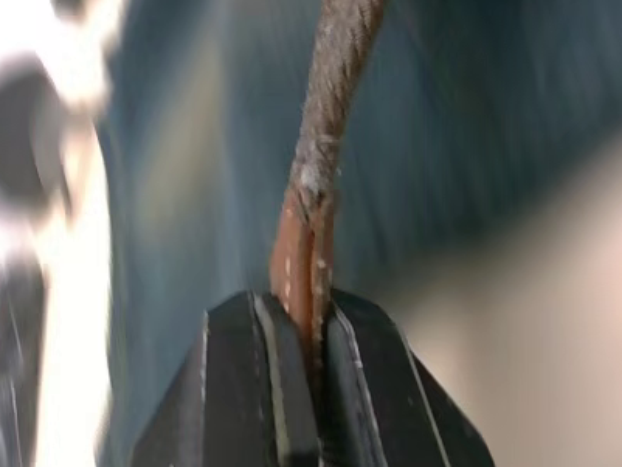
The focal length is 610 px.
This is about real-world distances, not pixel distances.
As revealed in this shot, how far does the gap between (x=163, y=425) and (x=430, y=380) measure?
0.030 meters

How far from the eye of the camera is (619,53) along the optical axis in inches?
4.48

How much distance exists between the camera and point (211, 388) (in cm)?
6.3

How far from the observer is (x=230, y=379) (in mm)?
64

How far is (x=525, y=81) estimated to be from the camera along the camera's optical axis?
0.122 m

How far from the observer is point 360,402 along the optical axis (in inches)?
2.53

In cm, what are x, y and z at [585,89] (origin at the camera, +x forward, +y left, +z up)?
(11.7, -4.9, 2.6)

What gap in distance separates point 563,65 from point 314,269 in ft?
0.234

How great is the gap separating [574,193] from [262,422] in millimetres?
85

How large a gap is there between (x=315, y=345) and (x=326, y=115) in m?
0.028

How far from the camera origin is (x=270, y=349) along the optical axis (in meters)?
0.070

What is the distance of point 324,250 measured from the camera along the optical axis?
0.078 metres

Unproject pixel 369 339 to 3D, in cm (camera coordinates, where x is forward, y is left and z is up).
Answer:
(7.1, -0.7, -1.2)

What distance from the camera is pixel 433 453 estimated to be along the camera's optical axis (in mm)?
60

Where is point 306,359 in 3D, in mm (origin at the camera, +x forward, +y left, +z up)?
(74, 1, -15)

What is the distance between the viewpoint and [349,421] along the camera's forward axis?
2.55 inches
